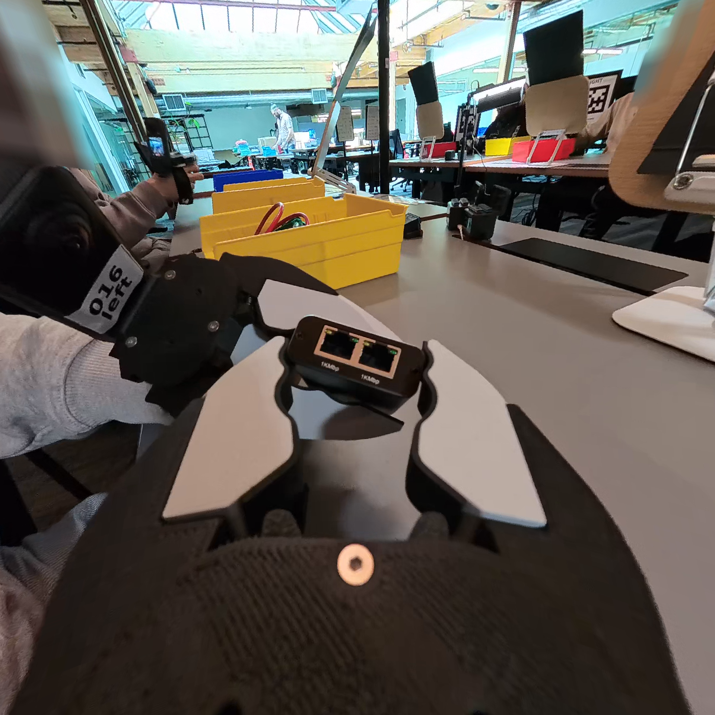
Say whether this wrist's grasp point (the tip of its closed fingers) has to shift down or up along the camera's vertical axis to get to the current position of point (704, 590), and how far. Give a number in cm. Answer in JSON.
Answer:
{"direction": "down", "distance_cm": 12.0}

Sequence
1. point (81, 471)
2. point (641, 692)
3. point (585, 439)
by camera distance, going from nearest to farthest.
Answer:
point (641, 692) < point (585, 439) < point (81, 471)

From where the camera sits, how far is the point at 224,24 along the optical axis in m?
4.984

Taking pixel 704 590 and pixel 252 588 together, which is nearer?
pixel 252 588

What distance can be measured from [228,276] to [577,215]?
273.0 centimetres

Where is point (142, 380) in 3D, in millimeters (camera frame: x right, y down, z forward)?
(-105, 11, 146)

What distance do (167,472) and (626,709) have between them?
0.280 feet

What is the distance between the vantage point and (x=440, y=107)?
2244 millimetres

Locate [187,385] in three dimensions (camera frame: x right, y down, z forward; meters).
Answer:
(-0.085, 0.014, 0.149)

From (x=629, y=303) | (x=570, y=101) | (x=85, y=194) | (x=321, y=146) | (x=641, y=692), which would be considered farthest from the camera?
(x=570, y=101)

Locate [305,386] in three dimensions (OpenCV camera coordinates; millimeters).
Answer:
(-26, 14, 147)

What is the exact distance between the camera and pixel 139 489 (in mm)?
65

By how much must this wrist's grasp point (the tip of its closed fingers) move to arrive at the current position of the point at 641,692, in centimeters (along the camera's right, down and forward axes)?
(3.9, 5.3, -10.4)

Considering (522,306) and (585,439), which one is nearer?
(585,439)

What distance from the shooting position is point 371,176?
431.1 centimetres

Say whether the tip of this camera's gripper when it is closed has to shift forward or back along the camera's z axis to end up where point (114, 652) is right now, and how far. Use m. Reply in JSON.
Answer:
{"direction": "back", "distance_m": 0.105}

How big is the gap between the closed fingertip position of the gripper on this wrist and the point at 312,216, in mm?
522

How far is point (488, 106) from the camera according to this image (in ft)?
5.926

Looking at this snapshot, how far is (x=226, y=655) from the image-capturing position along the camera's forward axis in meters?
0.041

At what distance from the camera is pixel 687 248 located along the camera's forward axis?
1.513 metres

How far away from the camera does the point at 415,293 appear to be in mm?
442

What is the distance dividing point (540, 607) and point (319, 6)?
7.711 meters

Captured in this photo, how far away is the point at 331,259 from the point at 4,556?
45.5cm

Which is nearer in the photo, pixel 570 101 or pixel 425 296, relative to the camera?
pixel 425 296

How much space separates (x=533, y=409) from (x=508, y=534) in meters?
0.218

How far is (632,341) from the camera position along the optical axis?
30.8 cm
